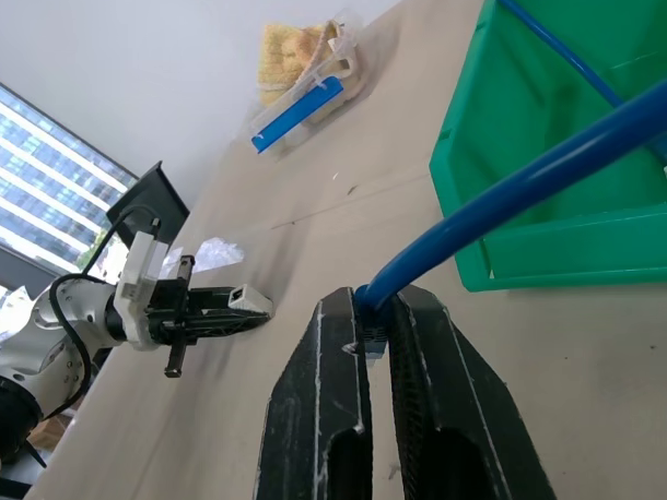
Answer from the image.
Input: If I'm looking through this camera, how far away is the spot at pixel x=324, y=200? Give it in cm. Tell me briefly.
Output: Estimated at 43cm.
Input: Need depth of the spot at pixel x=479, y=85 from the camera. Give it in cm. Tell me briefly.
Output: Somewhere near 20cm.
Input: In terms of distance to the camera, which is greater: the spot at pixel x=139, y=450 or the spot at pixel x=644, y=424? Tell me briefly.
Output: Farther: the spot at pixel x=139, y=450
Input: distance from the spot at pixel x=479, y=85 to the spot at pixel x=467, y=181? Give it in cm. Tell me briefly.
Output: Estimated: 5cm.
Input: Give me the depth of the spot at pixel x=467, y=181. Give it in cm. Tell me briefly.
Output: About 19cm from the camera.
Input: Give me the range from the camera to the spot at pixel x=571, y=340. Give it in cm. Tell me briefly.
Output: Maybe 18cm.
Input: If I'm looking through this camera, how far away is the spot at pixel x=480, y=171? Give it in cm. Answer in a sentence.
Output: It's about 19cm away.
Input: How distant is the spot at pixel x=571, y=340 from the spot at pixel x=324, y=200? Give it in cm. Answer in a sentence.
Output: They're about 28cm apart.
